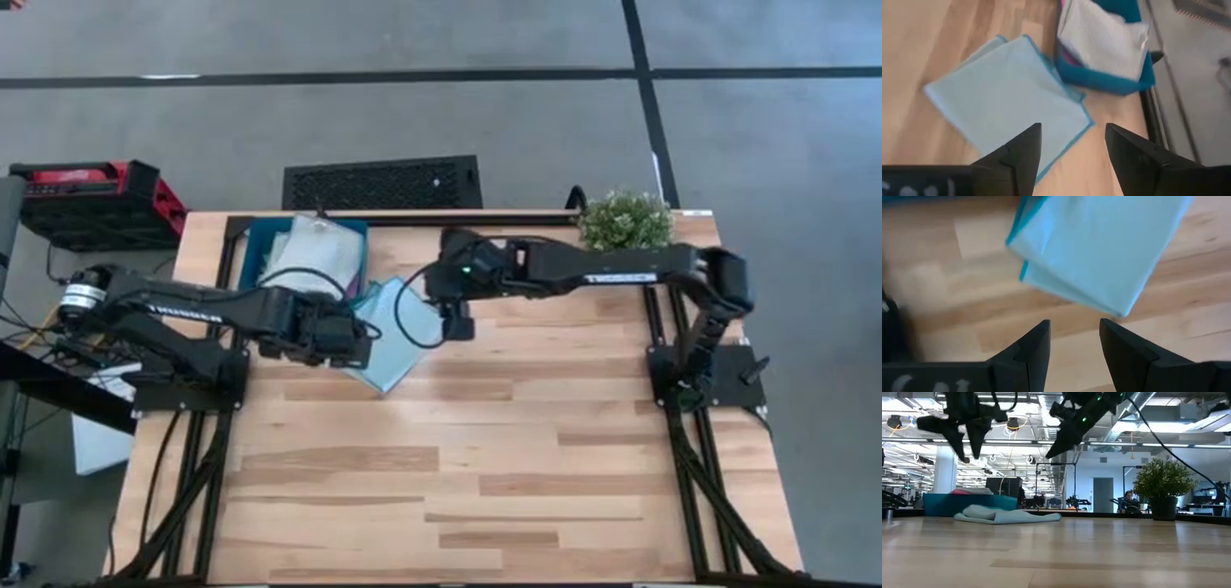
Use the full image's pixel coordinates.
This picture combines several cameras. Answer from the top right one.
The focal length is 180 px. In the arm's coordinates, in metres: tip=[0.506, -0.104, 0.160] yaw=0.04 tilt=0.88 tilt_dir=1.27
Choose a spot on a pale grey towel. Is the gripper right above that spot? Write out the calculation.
Pale grey towel: at (1103, 37)
Going straight down, the gripper lands at: (1020, 161)
Error right in the image ≈ 0.119 m
Error up in the image ≈ 0.212 m
Image right, in the arm's axes = (cos(yaw), sin(yaw)) = (cos(0.04), sin(0.04)) = (0.999, 0.040)
Image up, in the arm's axes = (-sin(yaw), cos(yaw)) = (-0.040, 0.999)
Move = error right × image right + error up × image up = 0.119 × (0.999, 0.040) + 0.212 × (-0.040, 0.999) = (0.110, 0.217) m
Target = tip + move = (0.506, -0.104) + (0.110, 0.217) = (0.616, 0.113) m
Distance to move = √(0.110² + 0.217²) = 0.243 m
Lined up (within 0.02 m)? 0.243 ≥ 0.02, so no
